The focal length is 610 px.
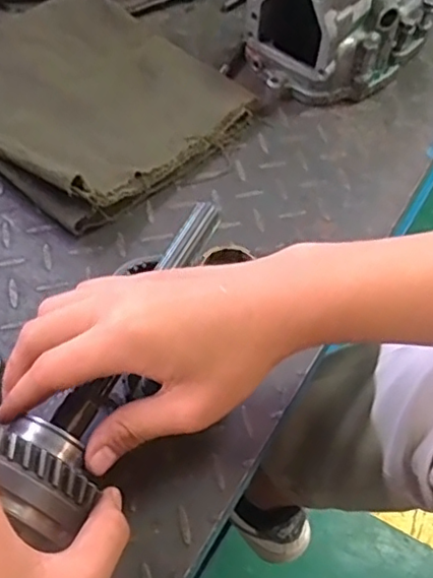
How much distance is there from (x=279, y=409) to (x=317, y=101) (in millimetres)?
310

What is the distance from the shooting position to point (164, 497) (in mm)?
355

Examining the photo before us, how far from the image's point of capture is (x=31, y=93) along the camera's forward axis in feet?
1.82

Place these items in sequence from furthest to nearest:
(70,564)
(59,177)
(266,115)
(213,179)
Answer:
(266,115) → (213,179) → (59,177) → (70,564)

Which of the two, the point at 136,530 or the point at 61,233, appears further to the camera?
the point at 61,233

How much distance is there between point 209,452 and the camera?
0.38 metres

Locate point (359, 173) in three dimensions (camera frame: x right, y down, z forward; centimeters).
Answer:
(11.9, -9.3, 53.3)

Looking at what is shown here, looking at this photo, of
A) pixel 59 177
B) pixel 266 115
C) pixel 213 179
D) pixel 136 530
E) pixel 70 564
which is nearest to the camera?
pixel 70 564

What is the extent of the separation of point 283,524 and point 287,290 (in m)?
0.46

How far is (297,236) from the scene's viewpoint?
492 mm

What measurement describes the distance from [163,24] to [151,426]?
1.538 feet

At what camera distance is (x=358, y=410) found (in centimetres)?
50.0

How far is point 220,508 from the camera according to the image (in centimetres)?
35.5

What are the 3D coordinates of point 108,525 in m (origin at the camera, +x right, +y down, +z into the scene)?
(-0.052, 0.115, 0.280)

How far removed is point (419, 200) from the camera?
0.54 m

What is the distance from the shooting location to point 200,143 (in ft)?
1.72

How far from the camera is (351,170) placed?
1.756ft

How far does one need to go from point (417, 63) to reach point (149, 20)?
26.3 centimetres

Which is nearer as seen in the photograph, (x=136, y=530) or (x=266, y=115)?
(x=136, y=530)

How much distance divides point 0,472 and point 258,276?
0.16 metres

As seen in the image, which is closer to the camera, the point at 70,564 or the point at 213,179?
the point at 70,564

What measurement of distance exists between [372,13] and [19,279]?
369 millimetres

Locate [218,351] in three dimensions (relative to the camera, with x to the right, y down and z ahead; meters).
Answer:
(0.001, 0.032, 0.298)
